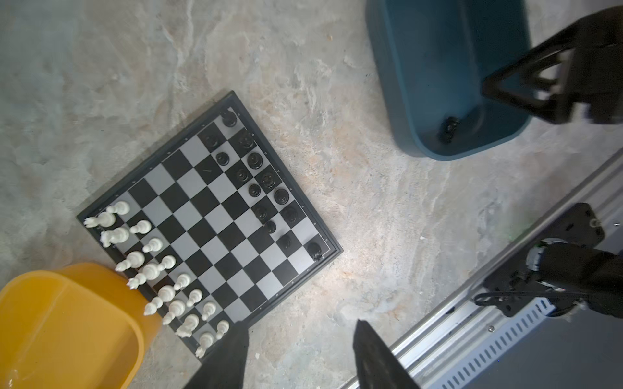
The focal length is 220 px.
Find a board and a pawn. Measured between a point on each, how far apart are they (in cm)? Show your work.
Board: at (245, 265), depth ≈ 29.8 cm
Pawn: at (120, 208), depth ≈ 27.4 cm
Gap across the image ≈ 16.9 cm
Depth gap = 29.8 − 27.4 = 2.4 cm
Straight-line distance = √(gap across the image² + depth gap²) = √(16.9² + 2.4²) = 17.1 cm
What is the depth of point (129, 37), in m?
0.28
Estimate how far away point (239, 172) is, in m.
0.28
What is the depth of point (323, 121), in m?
0.31
